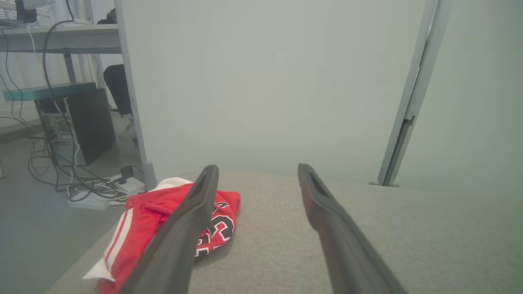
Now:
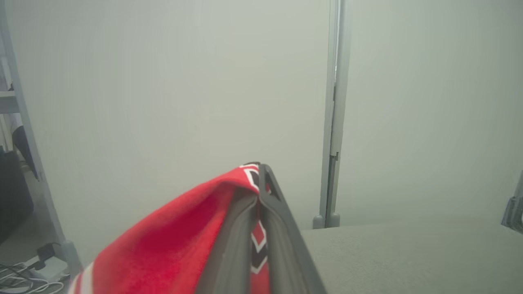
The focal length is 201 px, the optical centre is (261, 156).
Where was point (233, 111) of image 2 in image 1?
[309, 57]
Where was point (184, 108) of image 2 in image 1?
[261, 50]
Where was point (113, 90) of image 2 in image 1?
[201, 27]
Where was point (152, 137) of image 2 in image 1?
[228, 77]
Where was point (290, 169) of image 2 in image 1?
[356, 127]
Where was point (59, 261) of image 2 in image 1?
[136, 181]
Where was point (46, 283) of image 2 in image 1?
[127, 195]
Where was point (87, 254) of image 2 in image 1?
[162, 175]
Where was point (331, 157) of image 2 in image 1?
[405, 121]
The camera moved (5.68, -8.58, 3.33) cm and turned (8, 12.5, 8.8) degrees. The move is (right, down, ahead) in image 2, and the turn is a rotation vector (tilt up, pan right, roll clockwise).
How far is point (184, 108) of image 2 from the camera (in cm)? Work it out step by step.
Same point in image 1: (261, 50)
Lens distortion: small
Corrected for the turn = (261, 50) rotated by (-8, -12.5, -8.8) degrees = (204, 85)
Parallax in y = 85 - 108 = -23 px
Pixels from centre = 85 - 156 = -71 px
Depth = (focal length * move down - pixels from centre * move ahead) / parallax = (201 * (-8.58) - (-71) * 3.33) / (-23) = (-1724.58 - (-236.43)) / (-23) = -1488.15 / (-23) = 64.7 cm
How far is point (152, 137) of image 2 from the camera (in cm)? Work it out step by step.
Same point in image 1: (228, 77)
Lens distortion: small
Corrected for the turn = (228, 77) rotated by (-8, -12.5, -8.8) degrees = (173, 113)
Parallax in y = 113 - 137 = -24 px
Pixels from centre = 113 - 156 = -43 px
Depth = (focal length * move down - pixels from centre * move ahead) / parallax = (201 * (-8.58) - (-43) * 3.33) / (-24) = (-1724.58 - (-143.19)) / (-24) = -1581.39 / (-24) = 65.9 cm
